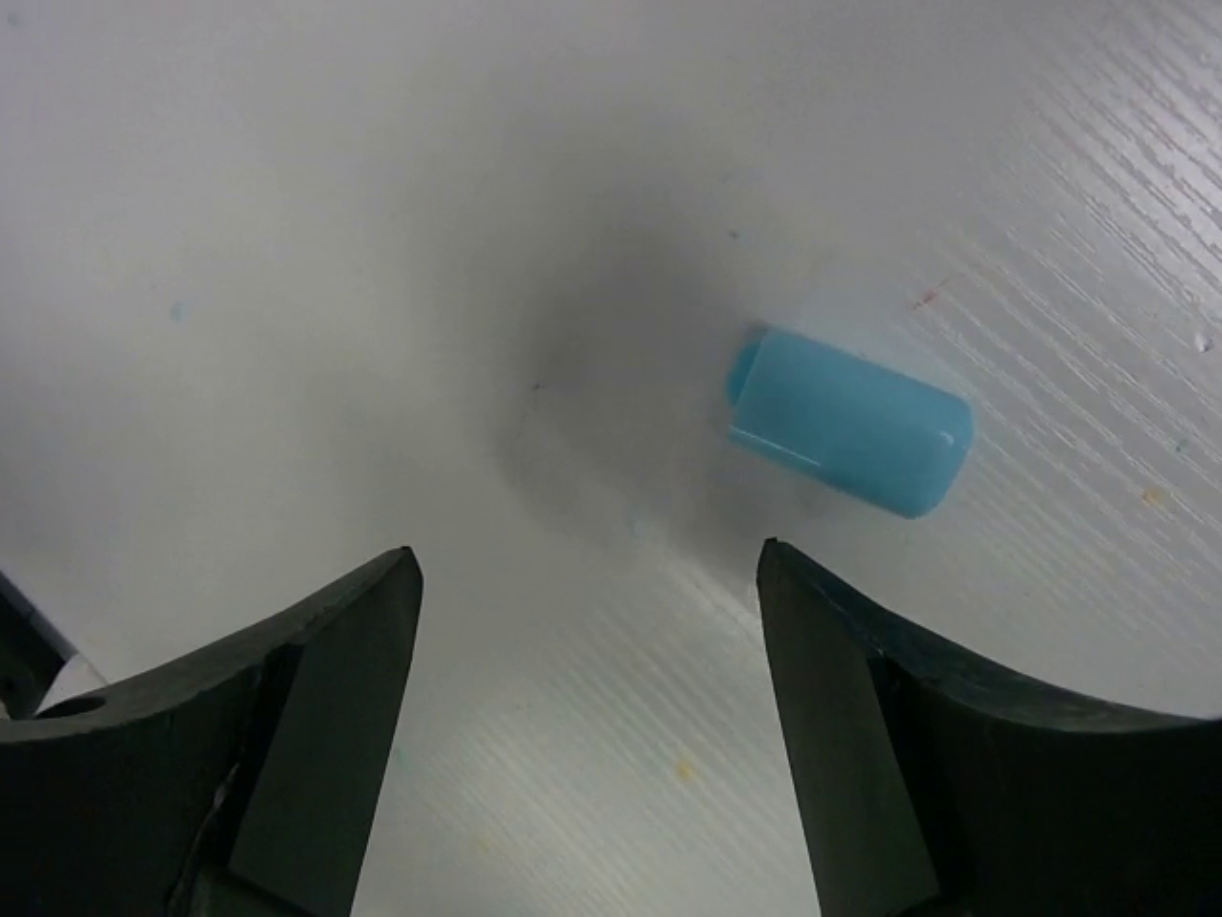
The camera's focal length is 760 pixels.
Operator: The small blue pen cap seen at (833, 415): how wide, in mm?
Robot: It measures about 23 mm.
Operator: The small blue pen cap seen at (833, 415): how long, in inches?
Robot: I'd put the small blue pen cap seen at (833, 415) at 1.9 in.
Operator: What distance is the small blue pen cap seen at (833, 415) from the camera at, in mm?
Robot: It's 135 mm away.
